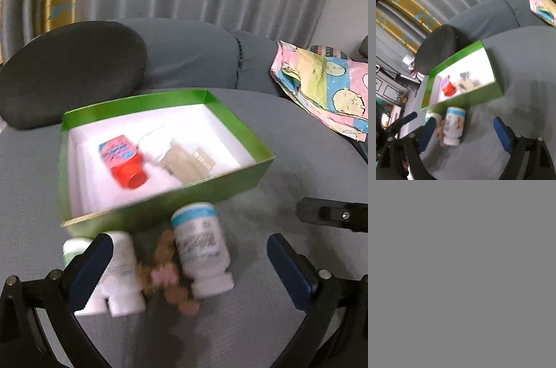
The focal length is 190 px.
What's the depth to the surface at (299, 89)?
About 47.4 cm
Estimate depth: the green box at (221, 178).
About 17.8 cm
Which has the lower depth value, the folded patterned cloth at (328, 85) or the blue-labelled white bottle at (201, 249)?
The blue-labelled white bottle
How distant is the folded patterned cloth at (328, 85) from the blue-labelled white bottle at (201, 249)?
About 78.6 cm
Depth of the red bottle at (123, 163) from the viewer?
About 20.7 cm
